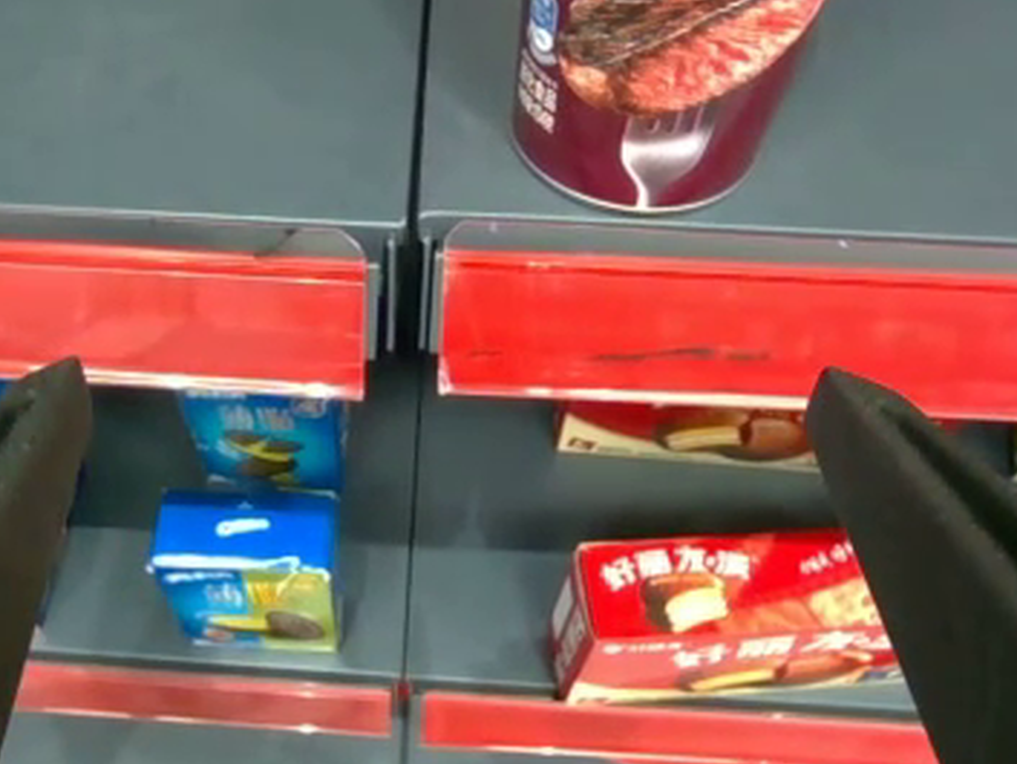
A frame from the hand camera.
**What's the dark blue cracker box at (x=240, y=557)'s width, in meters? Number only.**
0.093

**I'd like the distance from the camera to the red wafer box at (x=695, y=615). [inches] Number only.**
18.7

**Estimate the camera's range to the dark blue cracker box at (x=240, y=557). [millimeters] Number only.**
472

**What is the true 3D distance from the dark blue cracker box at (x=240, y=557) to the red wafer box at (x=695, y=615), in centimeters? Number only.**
23.1

